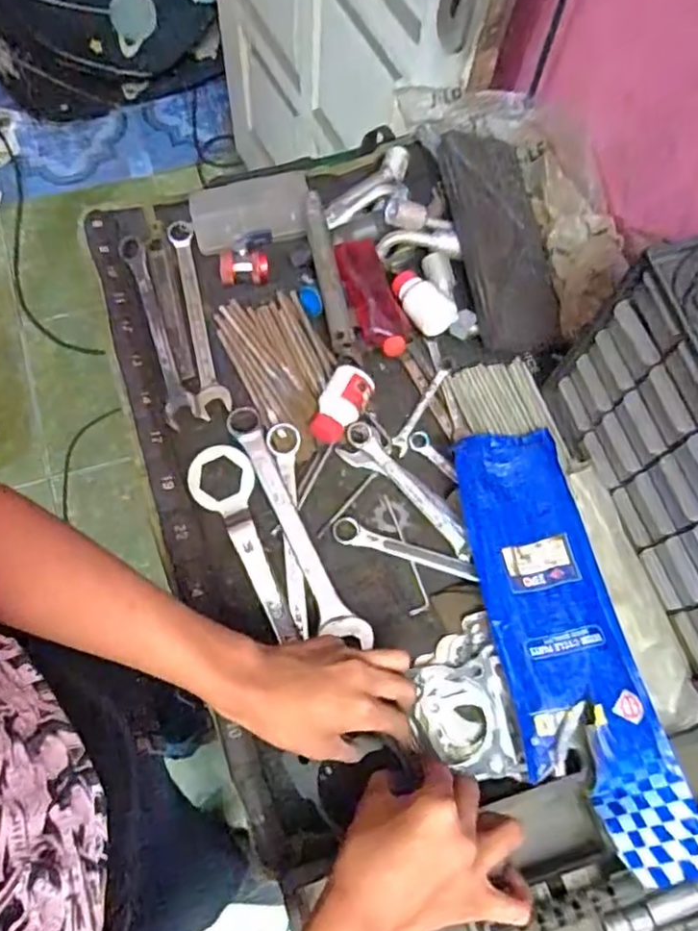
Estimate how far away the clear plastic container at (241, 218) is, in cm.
67.5
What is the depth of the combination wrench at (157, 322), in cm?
64.2
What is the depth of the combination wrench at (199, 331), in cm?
64.8
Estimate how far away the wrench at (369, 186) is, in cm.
68.9
